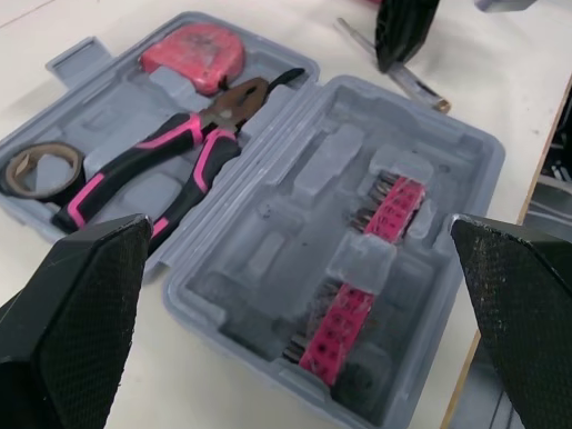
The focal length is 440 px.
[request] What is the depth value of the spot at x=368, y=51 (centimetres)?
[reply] 35.2 cm
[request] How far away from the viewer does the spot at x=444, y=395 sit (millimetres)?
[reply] 211 mm
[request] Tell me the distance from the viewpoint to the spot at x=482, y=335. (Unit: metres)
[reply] 0.093 m
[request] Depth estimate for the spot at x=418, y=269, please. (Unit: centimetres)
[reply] 23.7 cm
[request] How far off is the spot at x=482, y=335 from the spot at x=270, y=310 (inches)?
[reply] 5.3 in
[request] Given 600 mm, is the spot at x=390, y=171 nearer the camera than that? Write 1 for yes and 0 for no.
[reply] 1
